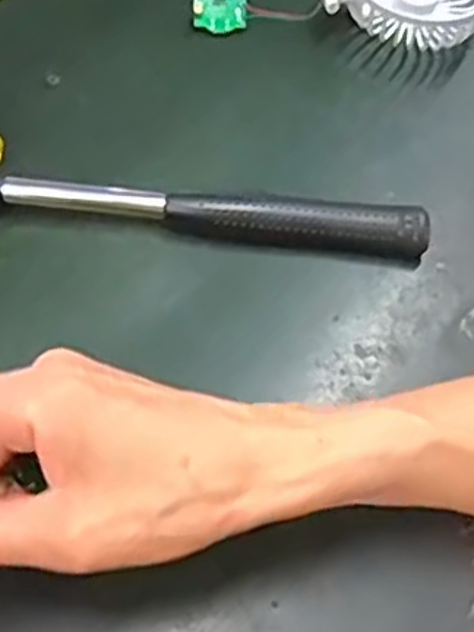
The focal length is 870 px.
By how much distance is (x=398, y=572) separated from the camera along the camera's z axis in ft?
1.189

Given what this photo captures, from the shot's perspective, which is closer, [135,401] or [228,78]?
[135,401]

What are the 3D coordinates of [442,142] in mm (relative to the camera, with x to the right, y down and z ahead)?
(115, -97, 477)

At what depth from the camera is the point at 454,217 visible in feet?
1.469

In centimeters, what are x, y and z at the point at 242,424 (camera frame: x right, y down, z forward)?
(0.2, 3.7, 30.4)

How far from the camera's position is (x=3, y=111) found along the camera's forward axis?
45.7 cm

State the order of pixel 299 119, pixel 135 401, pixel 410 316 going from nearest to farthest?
pixel 135 401, pixel 410 316, pixel 299 119

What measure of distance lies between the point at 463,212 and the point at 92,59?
0.736ft

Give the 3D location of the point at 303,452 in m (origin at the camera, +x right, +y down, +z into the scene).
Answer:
(0.023, 0.046, 0.303)

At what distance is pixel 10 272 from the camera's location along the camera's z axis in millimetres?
419

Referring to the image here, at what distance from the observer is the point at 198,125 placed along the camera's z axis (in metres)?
0.469

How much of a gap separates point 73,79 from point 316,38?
145mm

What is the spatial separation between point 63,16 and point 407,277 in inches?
9.98

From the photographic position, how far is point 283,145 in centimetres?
46.3

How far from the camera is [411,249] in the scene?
426mm

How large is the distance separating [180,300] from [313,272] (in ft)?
0.216

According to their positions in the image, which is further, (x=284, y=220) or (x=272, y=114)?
(x=272, y=114)

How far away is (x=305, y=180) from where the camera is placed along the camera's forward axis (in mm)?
454

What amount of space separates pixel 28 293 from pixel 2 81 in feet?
0.437

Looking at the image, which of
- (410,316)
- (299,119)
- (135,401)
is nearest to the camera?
(135,401)

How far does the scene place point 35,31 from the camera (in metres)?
0.489

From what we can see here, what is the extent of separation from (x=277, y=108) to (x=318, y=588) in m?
0.254
